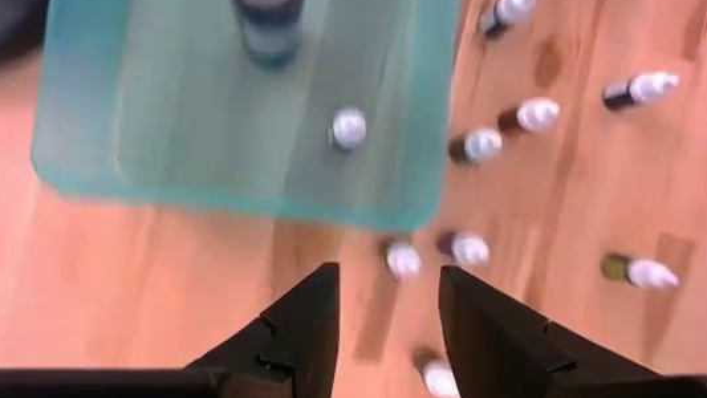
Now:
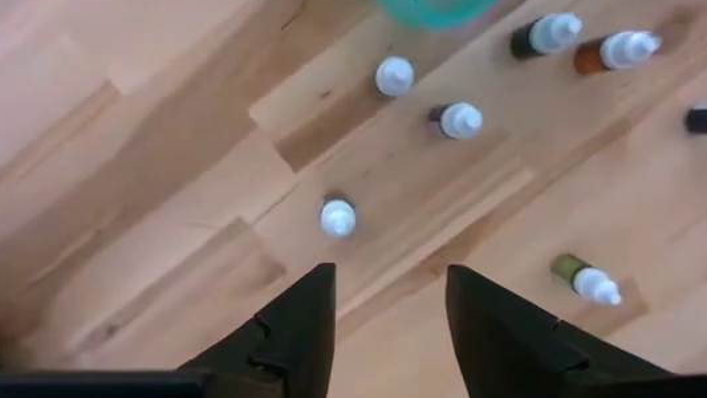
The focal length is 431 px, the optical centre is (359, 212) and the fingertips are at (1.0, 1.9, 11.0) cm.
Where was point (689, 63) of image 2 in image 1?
[577, 71]
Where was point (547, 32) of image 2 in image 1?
[478, 148]
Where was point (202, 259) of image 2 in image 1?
out of view
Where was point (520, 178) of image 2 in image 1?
[532, 234]
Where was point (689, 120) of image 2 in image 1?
[609, 105]
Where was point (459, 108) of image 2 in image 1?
[461, 240]
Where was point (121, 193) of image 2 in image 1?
out of view
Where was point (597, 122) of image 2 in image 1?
[551, 157]
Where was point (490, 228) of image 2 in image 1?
[540, 285]
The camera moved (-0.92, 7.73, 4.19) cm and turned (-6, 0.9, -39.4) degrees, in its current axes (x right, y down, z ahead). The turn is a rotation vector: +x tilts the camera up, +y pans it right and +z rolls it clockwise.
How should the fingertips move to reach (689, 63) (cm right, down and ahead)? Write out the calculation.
Same point in image 1: (577, 71)
Lens distortion: small
Corrected for the turn = (577, 71) rotated by (6, -0.9, 39.4) degrees = (628, 198)
Parallax in y = 198 - 63 = 135 px
Pixels from centre = 198 - 212 = -14 px
Depth = (focal length * move down - pixels from centre * move ahead) / parallax = (431 * 7.73 - (-14) * 4.19) / 135 = (3331.63 - (-58.66)) / 135 = 3390.29 / 135 = 25.1 cm
Right of the camera: about 19.5 cm
Down from the camera: about -8.8 cm
Offset = (right, down, depth) - fingertips = (19.5, -8.8, 25.1) - (1.0, 1.9, 11.0) = (18.5, -10.7, 14.1) cm
Between the fingers? no
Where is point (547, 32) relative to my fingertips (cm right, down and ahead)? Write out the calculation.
Same point in image 1: (478, 148)
Lens distortion: small
Corrected for the turn = (478, 148) rotated by (6, -0.9, 39.4) degrees = (501, 194)
Parallax in y = 194 - 32 = 162 px
Pixels from centre = 194 - 212 = -18 px
Depth = (focal length * move down - pixels from centre * move ahead) / parallax = (431 * 7.73 - (-18) * 4.19) / 162 = (3331.63 - (-75.42)) / 162 = 3407.05 / 162 = 21.0 cm
Right of the camera = (x - centre x) * depth / focal length = (547 - 359) * 21.0 / 431 = 9.2 cm
Down from the camera = (y - centre y) * depth / focal length = (32 - 212) * 21.0 / 431 = -8.8 cm
Offset = (right, down, depth) - fingertips = (9.2, -8.8, 21.0) - (1.0, 1.9, 11.0) = (8.2, -10.7, 10.0) cm
Between the fingers? no
